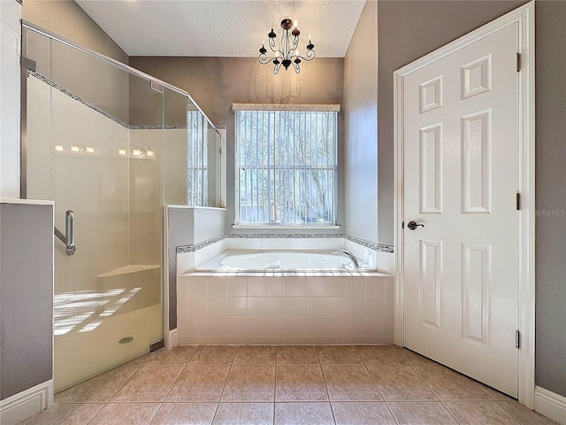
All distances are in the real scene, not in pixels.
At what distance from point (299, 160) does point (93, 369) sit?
247cm

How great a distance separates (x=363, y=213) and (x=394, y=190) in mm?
506

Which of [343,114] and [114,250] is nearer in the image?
[114,250]

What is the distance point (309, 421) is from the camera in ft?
3.81

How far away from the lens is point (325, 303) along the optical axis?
1.82 metres

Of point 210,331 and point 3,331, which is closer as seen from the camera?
point 3,331

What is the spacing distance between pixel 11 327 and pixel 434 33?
281cm

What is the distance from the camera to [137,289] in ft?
5.79

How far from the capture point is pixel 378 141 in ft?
6.47

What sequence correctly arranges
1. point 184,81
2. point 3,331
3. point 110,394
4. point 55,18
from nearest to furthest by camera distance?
1. point 3,331
2. point 110,394
3. point 55,18
4. point 184,81

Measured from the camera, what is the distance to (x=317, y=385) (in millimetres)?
1399

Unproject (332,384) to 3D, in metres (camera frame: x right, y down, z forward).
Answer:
(0.28, 0.95, 1.41)

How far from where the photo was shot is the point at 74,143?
1.68 meters

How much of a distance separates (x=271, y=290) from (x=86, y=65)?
1923mm

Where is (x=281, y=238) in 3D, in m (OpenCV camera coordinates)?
(-0.02, 0.30, 2.93)

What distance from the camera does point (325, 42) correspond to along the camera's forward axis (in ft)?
8.64

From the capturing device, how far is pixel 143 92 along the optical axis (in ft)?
6.43

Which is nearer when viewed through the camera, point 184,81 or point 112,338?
point 112,338

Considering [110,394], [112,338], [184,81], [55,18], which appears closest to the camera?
[110,394]

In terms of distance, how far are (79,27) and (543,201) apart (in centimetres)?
351

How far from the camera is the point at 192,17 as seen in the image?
2311 millimetres

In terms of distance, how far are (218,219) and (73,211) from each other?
128 cm

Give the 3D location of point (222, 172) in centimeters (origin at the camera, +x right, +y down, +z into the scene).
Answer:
(-69, -46, 291)
